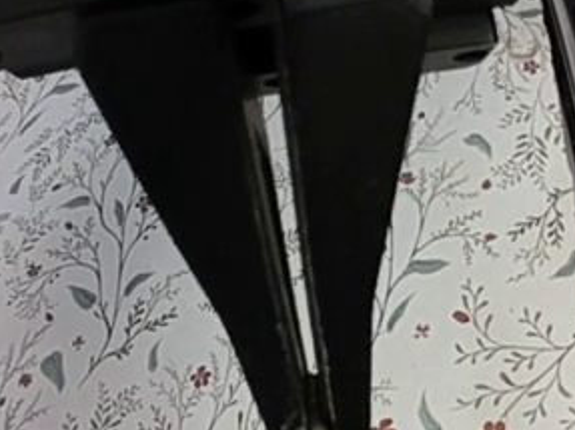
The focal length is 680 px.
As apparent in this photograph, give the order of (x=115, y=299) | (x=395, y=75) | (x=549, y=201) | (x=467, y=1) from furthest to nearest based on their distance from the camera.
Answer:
(x=115, y=299) > (x=549, y=201) > (x=467, y=1) > (x=395, y=75)

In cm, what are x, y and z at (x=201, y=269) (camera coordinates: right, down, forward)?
(-1.2, 0.8, 9.5)

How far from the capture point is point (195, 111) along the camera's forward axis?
0.088m

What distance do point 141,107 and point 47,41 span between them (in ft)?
0.071

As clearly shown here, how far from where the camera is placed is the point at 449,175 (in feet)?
1.550

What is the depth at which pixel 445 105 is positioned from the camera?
20.21 inches

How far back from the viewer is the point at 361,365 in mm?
100

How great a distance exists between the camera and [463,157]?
48.0cm

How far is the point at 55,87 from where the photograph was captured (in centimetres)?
66.6

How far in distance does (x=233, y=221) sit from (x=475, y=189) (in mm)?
392

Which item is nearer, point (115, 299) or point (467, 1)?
point (467, 1)

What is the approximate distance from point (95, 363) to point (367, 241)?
15.89 inches

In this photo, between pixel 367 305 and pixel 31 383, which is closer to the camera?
pixel 367 305

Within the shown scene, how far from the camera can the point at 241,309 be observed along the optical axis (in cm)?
9.7

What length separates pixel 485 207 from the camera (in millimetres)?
449

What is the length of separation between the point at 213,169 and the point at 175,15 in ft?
0.068

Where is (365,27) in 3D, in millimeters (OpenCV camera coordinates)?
(10, -24, 85)

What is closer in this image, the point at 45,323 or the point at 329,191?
the point at 329,191

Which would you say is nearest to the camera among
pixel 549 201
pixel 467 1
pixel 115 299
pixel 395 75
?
pixel 395 75

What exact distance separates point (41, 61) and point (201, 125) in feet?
0.114

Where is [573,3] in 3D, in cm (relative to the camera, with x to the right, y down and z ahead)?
(24.5, -17.9, 53.0)

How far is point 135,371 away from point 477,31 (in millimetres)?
373

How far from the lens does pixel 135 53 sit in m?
0.086
